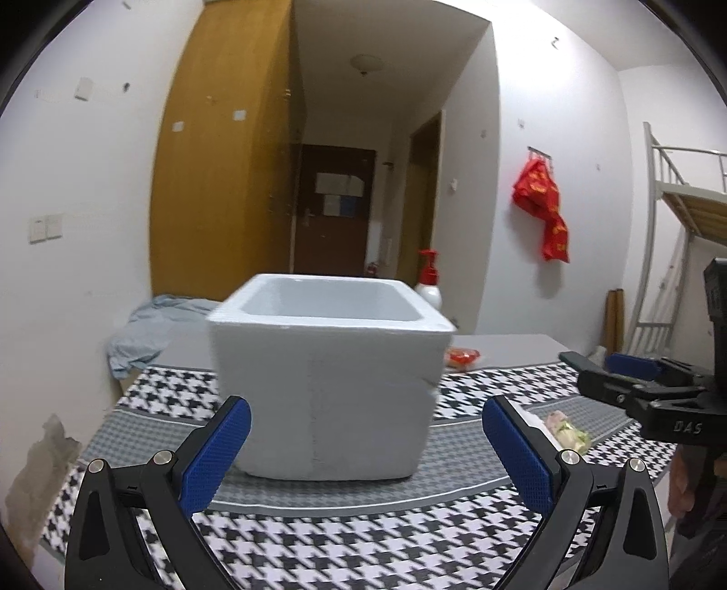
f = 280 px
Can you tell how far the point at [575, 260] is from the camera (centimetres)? 148.8 cm
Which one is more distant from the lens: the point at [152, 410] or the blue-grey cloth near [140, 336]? the blue-grey cloth near [140, 336]
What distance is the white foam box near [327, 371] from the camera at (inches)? 7.5 in
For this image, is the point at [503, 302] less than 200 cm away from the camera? yes
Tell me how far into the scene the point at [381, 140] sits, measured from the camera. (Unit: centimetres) 340.6 cm
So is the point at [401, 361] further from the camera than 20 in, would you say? no
